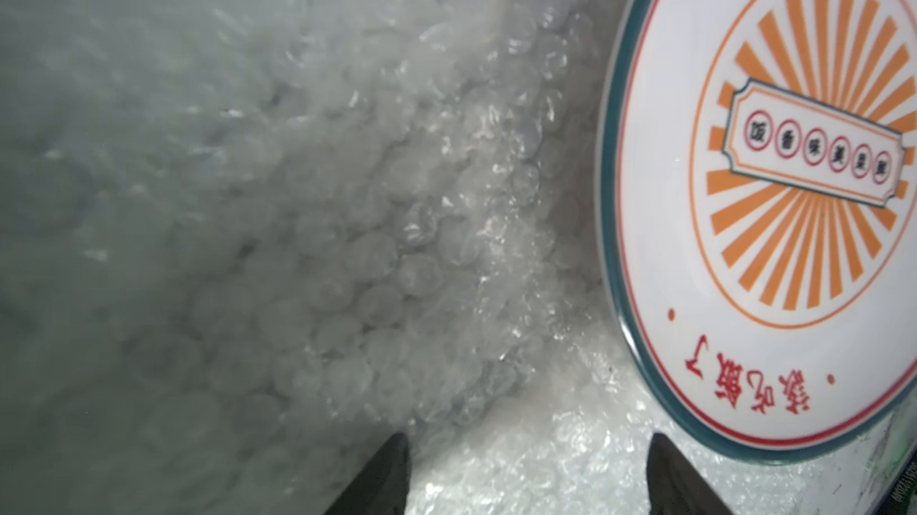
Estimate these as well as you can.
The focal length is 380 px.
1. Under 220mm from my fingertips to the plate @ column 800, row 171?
yes
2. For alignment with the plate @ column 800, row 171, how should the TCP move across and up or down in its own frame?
90mm to the right / 50mm up
